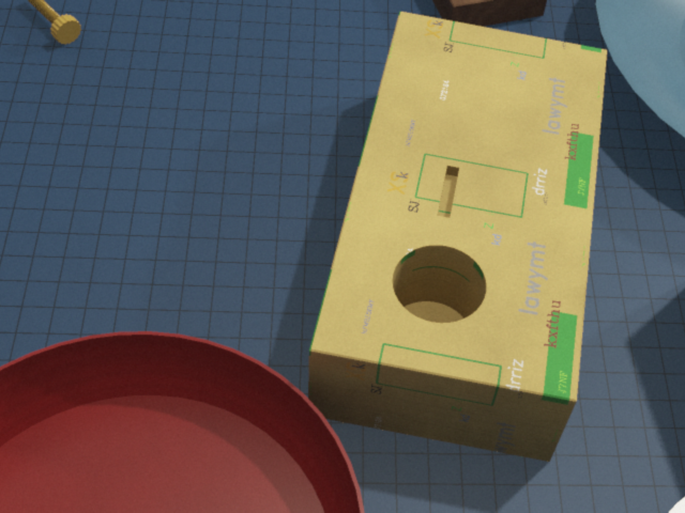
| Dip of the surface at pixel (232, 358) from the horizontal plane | 86 degrees |
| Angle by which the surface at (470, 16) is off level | 90 degrees |
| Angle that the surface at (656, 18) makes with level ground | 22 degrees |
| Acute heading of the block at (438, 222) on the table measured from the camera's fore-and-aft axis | 9 degrees |
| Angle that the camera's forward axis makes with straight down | 36 degrees |
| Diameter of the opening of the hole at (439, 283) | 3.1 cm |
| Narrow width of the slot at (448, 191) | 0.4 cm |
